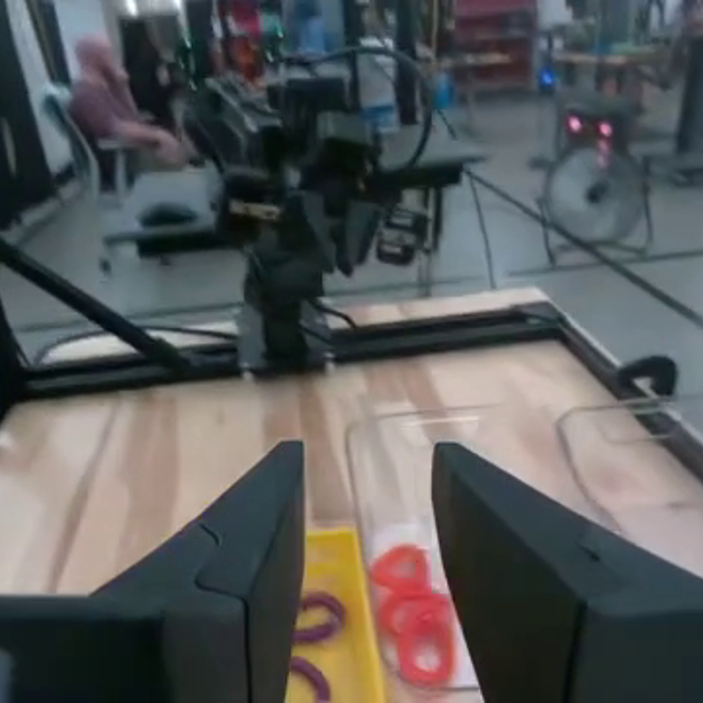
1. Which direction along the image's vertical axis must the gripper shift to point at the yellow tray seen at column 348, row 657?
down
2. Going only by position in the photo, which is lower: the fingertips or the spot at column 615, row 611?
the spot at column 615, row 611
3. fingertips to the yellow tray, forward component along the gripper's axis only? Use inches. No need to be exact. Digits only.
10
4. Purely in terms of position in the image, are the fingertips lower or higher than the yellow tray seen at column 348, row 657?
higher
